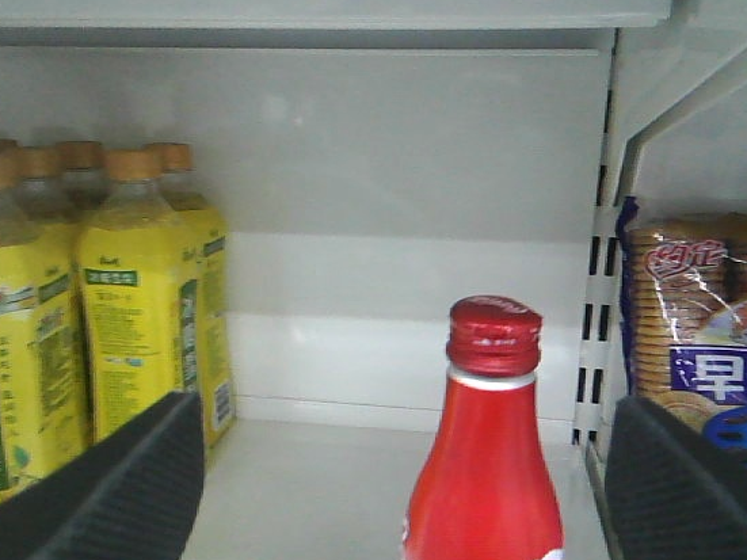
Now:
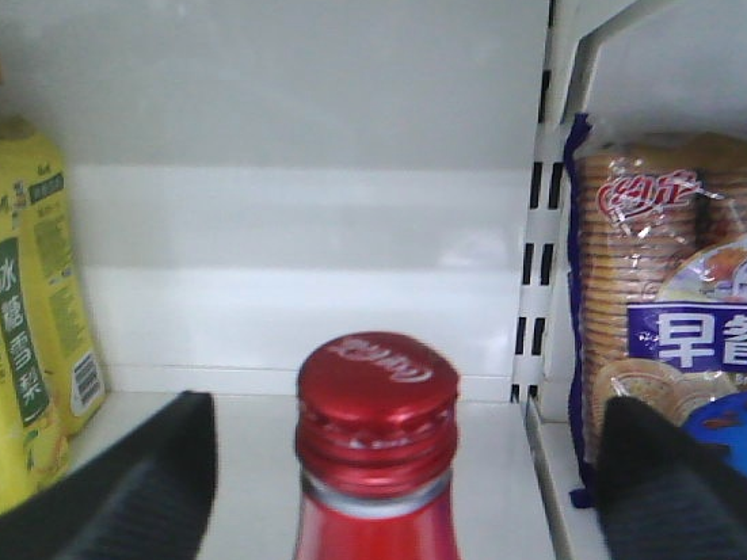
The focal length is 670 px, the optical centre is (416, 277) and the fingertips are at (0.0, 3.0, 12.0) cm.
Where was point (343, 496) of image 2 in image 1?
[474, 375]
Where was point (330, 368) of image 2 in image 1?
[466, 306]
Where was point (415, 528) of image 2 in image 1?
[513, 402]
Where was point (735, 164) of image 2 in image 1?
out of view
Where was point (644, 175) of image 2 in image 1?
[681, 243]
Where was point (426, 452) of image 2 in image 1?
[521, 351]
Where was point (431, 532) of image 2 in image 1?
[522, 406]
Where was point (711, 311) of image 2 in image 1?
[739, 353]
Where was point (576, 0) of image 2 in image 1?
[626, 111]
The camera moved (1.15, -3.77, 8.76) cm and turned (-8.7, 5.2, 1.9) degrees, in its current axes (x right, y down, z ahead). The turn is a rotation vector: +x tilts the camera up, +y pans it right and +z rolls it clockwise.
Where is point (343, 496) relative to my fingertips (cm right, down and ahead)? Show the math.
Match in image 1: (474, 375)
Lens distortion: small
With the camera's turn undone = (474, 375) rotated by (8.7, -5.2, -1.9) degrees = (414, 271)
Disparity in y = 271 - 496 = -225 px
Pixels from centre = 271 - 277 = -6 px
Depth = (focal length * move down - pixels from centre * move ahead) / disparity = (670 * (-3.77) - (-6) * 8.76) / (-225) = (-2525.9 - (-52.56)) / (-225) = -2473.34 / (-225) = 11.0 cm
Right of the camera = (x - centre x) * depth / focal length = (343 - 416) * 11.0 / 670 = -1.2 cm
Down from the camera = (y - centre y) * depth / focal length = (496 - 277) * 11.0 / 670 = 3.6 cm
Offset = (right, down, depth) - fingertips = (-1.2, 3.6, 11.0) - (0.0, 3.0, 12.0) = (-1.2, 0.6, -1.0) cm
Would closing now pinch that exact spot? yes
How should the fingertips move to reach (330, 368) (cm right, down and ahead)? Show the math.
Match in image 1: (466, 306)
Lens distortion: small
With the camera's turn undone = (466, 306) rotated by (8.7, -5.2, -1.9) degrees = (404, 203)
Disparity in y = 203 - 368 = -165 px
Pixels from centre = 203 - 277 = -74 px
Depth = (focal length * move down - pixels from centre * move ahead) / disparity = (670 * (-3.77) - (-74) * 8.76) / (-165) = (-2525.9 - (-648.24)) / (-165) = -1877.66 / (-165) = 11.4 cm
Right of the camera = (x - centre x) * depth / focal length = (330 - 416) * 11.4 / 670 = -1.5 cm
Down from the camera = (y - centre y) * depth / focal length = (368 - 277) * 11.4 / 670 = 1.5 cm
Offset = (right, down, depth) - fingertips = (-1.5, 1.5, 11.4) - (0.0, 3.0, 12.0) = (-1.5, -1.5, -0.6) cm
Would closing now pinch that exact spot? maybe
